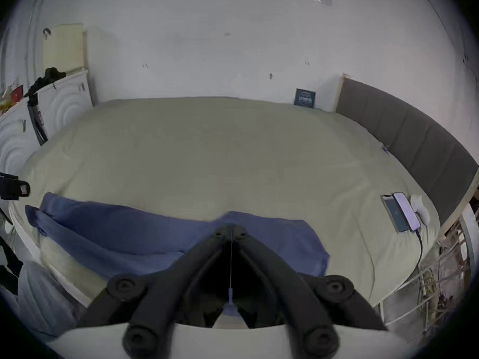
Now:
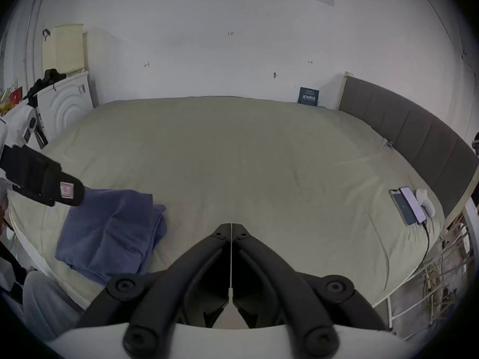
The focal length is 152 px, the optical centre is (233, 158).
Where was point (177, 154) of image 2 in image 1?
[168, 154]
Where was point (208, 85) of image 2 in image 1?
[205, 85]
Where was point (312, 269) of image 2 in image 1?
hidden
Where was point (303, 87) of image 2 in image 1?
[299, 89]
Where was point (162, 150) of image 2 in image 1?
[154, 151]
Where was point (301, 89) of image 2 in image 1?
[298, 90]
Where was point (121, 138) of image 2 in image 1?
[116, 137]
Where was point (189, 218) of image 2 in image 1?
[175, 216]
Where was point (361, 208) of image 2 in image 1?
[349, 213]
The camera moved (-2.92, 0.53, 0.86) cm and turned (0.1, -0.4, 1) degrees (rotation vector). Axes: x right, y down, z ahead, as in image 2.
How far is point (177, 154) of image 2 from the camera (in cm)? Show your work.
Match in image 1: (168, 154)
Lens distortion: small
Without the rotation = (168, 154) rotated by (-0.1, 0.4, -1) degrees = (169, 155)
Parallax in x = 169 - 177 = -8 px, too small to triangulate
Depth ≈ 41.0 cm
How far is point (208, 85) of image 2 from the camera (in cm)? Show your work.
Match in image 1: (205, 85)
Lens distortion: too large to triangulate
Depth ≈ 103.4 cm
